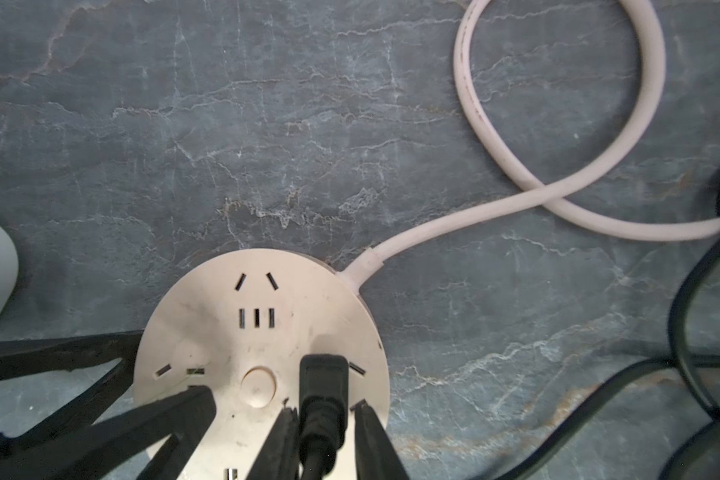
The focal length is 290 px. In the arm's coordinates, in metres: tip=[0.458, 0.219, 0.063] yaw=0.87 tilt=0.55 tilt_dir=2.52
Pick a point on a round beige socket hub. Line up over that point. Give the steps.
Round beige socket hub: at (262, 306)
Going straight down, the gripper lands at: (329, 420)
Offset right in the image: about -0.028 m
Offset up in the image: about 0.034 m
Image right, in the arm's axes = (cos(yaw), sin(yaw)) = (cos(0.87), sin(0.87)) = (0.645, 0.764)
Image up, in the arm's axes = (-sin(yaw), cos(yaw)) = (-0.764, 0.645)
Move = offset right * image right + offset up * image up = -0.028 * (0.645, 0.764) + 0.034 * (-0.764, 0.645) = (-0.044, 0.001) m
New position = tip + move = (0.458, 0.219) + (-0.044, 0.001) = (0.414, 0.220) m
Length of the move = sqrt((-0.044)^2 + 0.001^2) = 0.044 m
Lined up before moving (within 0.02 m)? 0.044 >= 0.02, so no
